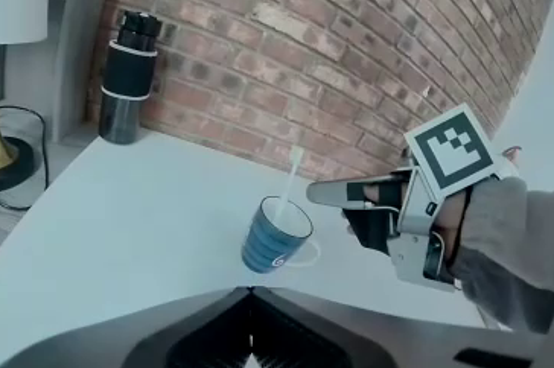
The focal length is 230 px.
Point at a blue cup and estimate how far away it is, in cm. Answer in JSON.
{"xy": [274, 236], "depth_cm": 26.5}
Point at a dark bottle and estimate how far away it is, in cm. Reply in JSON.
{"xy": [125, 76], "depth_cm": 35.0}
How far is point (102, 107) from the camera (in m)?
0.382
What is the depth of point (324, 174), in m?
0.680
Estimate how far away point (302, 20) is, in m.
0.439
